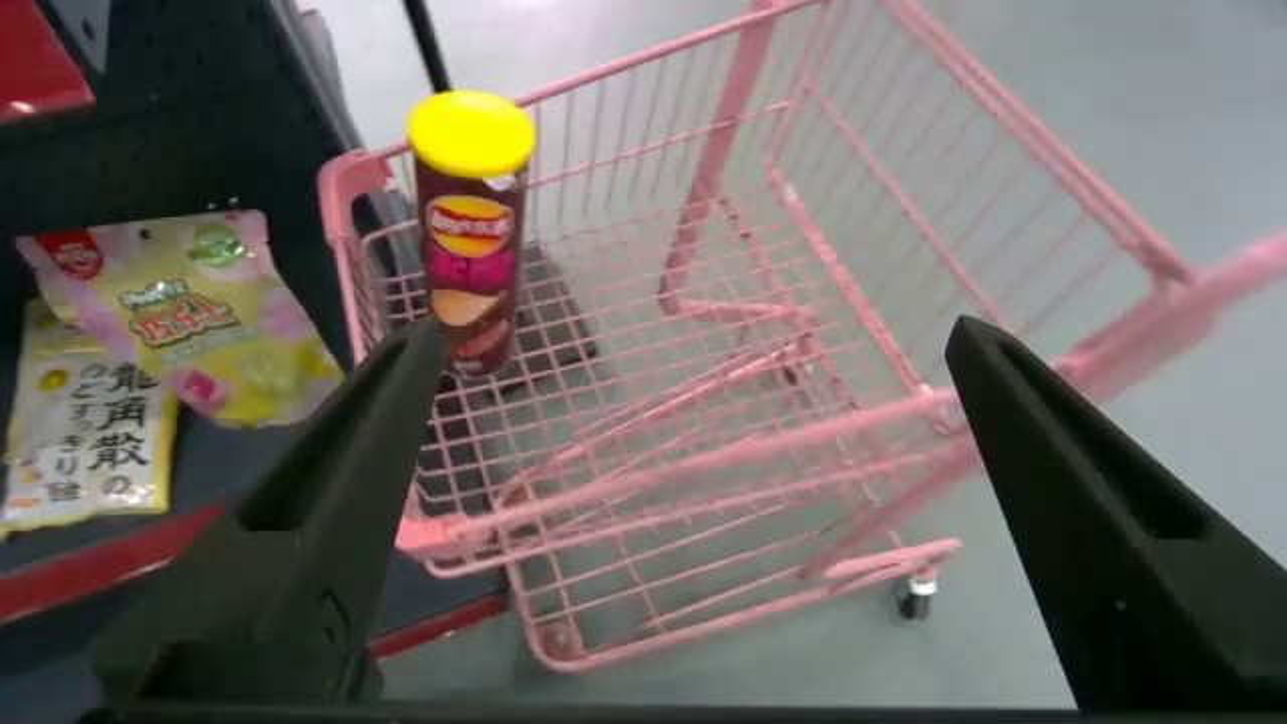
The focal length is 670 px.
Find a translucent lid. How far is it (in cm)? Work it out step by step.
Pixel: (471, 131)
Endpoints: (409, 134), (533, 134)
Size in pixels = 533 - 409 = 124 px
Real size ≈ 6.7 cm
Depth = focal length * real size / size in pixels = 670 * 6.7 / 124 = 36.2 cm
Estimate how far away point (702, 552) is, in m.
1.01
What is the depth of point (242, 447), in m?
0.59
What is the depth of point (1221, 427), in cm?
116.0
